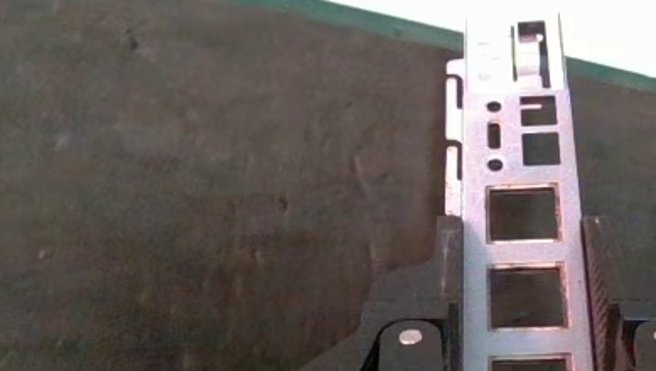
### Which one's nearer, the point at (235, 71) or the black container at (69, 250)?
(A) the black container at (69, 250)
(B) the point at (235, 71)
A

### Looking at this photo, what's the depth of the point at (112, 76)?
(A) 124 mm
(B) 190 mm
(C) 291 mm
B

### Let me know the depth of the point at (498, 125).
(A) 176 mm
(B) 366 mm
A

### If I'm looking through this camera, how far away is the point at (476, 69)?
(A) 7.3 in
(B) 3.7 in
A

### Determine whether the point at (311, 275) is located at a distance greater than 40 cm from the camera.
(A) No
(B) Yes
A

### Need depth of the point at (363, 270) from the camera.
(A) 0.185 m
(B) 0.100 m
A

